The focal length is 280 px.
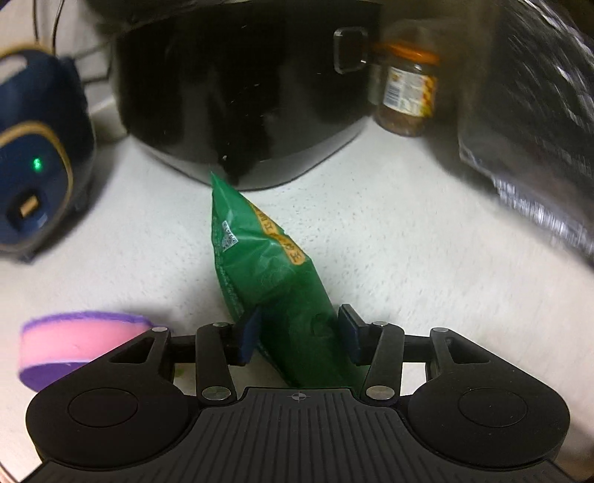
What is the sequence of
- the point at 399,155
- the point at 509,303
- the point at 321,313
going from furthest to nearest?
the point at 399,155, the point at 509,303, the point at 321,313

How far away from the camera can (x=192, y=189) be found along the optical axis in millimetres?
239

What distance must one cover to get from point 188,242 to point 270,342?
111mm

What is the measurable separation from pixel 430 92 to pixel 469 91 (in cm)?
8.6

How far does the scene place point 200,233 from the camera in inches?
8.09

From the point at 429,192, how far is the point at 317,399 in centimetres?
22.5

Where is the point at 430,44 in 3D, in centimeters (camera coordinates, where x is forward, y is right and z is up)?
(25.4, 17.0, 25.8)

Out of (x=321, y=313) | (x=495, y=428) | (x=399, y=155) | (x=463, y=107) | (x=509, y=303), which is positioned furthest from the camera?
(x=399, y=155)

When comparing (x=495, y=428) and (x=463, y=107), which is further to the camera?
(x=463, y=107)

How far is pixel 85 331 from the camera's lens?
0.335 ft

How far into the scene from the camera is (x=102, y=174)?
0.891 ft

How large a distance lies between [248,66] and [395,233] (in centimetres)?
16.2

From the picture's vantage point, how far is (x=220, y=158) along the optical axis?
0.202 metres

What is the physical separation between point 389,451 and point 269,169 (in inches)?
8.20

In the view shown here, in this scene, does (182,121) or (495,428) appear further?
(182,121)

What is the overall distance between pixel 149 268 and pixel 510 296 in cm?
27.4

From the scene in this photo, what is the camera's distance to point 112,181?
259 mm

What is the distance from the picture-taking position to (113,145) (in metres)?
0.317

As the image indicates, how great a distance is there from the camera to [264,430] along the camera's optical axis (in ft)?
0.162

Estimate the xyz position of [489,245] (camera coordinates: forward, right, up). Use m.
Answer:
(0.193, 0.161, 0.001)

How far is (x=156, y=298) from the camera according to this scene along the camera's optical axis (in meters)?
0.170

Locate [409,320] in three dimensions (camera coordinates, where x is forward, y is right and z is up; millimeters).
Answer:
(158, 69, -46)

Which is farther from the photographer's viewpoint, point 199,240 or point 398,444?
point 199,240
